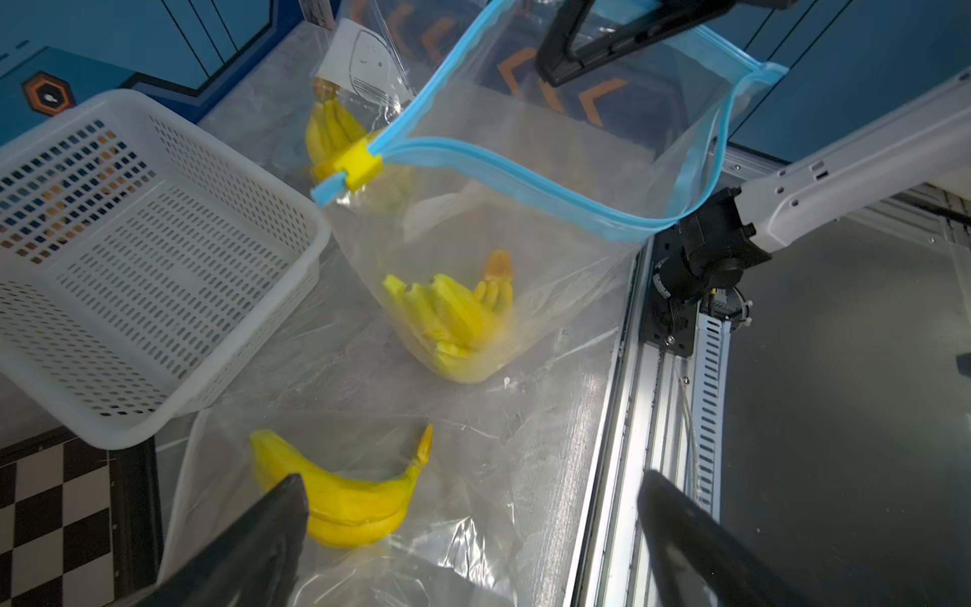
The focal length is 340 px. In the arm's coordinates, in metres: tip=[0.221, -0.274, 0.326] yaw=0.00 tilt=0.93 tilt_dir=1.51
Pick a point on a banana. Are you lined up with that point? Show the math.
Banana: pixel (359, 511)
Where the gripper would land if it went straight down: (451, 479)
Error right in the picture ≈ -0.079 m
Error up in the picture ≈ -0.022 m
Picture right, in the arm's axes = (cos(yaw), sin(yaw)) = (cos(0.00), sin(0.00)) = (1.000, 0.000)
Picture up, in the arm's axes = (-sin(yaw), cos(yaw)) = (0.000, 1.000)
Move = error right × picture right + error up × picture up = -0.079 × (1.000, 0.000) + (-0.022) × (0.000, 1.000) = (-0.079, -0.022) m
Goal = tip + move = (0.221, -0.274) + (-0.079, -0.022) = (0.142, -0.296) m
Distance to move = √((-0.079)² + (-0.022)²) = 0.082 m
Lined up (within 0.02 m)? 0.082 ≥ 0.02, so no
